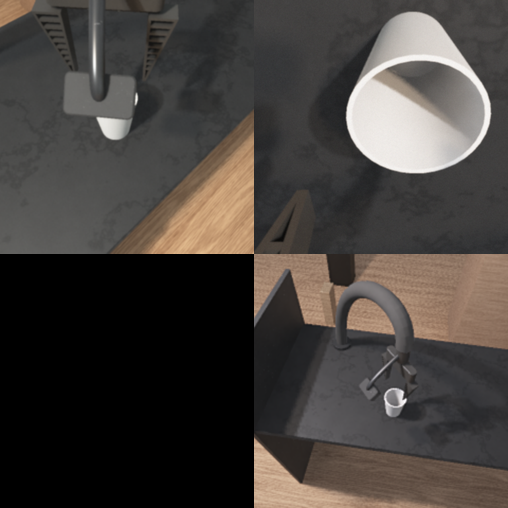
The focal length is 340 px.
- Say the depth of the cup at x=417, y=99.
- 27.5 cm.
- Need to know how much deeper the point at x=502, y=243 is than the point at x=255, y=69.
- 13.5 cm.
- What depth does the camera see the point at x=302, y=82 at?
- 31.0 cm.
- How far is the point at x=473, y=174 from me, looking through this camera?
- 36.9 cm.
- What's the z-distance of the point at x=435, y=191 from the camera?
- 38.7 cm.
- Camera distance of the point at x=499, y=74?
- 29.7 cm.
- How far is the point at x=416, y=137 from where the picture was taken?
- 24.3 cm.
